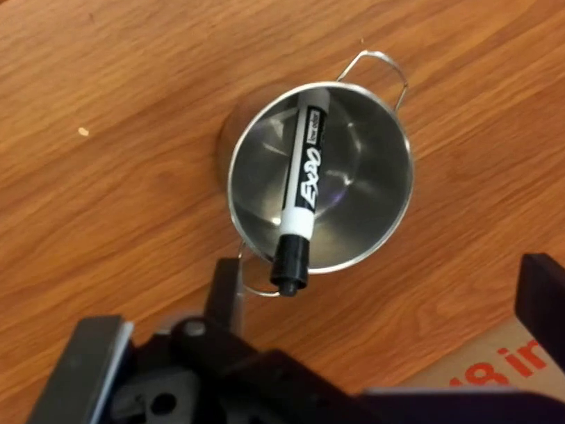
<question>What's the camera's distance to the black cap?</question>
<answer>Roughly 23.6cm.</answer>
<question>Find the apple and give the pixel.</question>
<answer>Apple not visible.</answer>
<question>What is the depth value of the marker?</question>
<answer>Roughly 25.2cm.</answer>
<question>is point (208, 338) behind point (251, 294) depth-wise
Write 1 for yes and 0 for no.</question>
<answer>0</answer>
